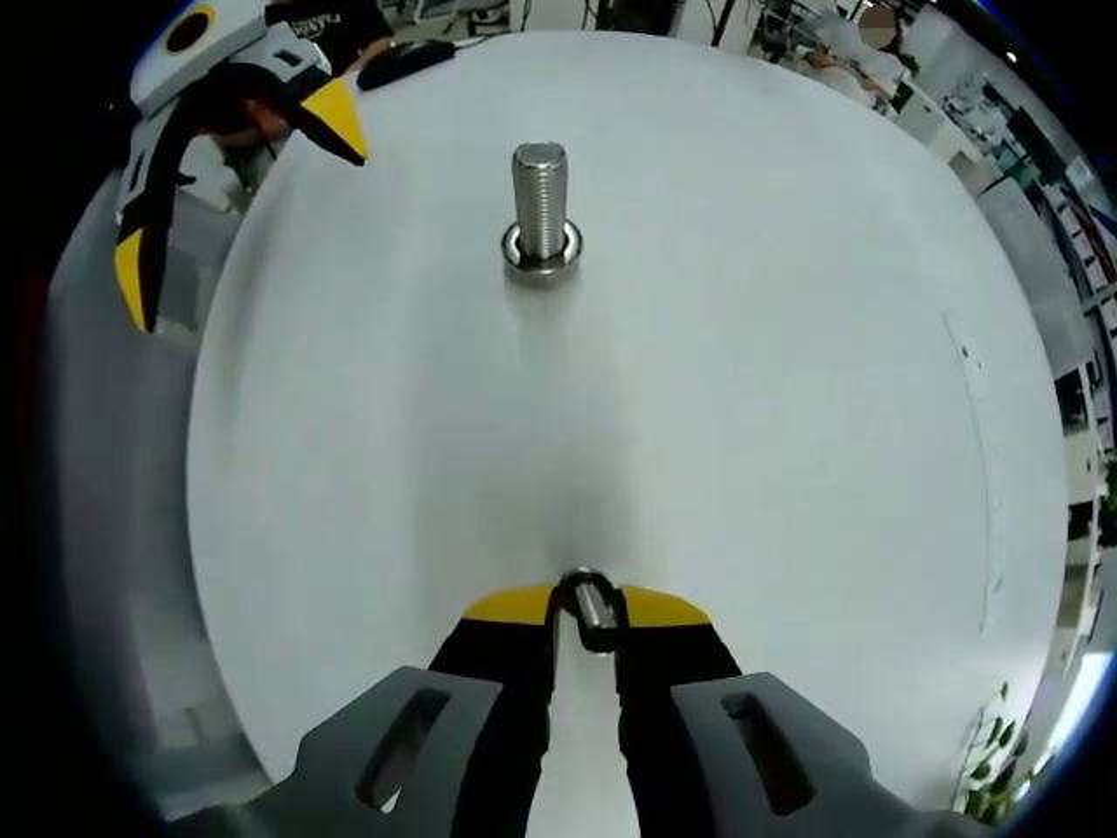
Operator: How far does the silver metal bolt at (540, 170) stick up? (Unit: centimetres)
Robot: 6.6
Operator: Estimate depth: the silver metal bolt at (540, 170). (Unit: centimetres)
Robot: 9.9
